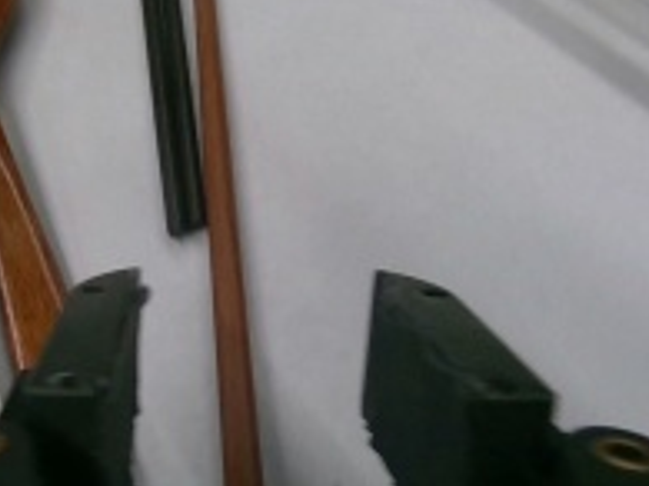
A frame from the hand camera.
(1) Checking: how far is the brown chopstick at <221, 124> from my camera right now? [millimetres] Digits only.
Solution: 166
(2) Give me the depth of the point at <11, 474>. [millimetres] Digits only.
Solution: 58
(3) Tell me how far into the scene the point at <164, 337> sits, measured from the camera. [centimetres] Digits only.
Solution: 14.0
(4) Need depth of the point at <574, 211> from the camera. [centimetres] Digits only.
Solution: 16.2
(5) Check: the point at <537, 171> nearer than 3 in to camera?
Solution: nope
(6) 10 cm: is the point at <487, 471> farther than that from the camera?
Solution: nope
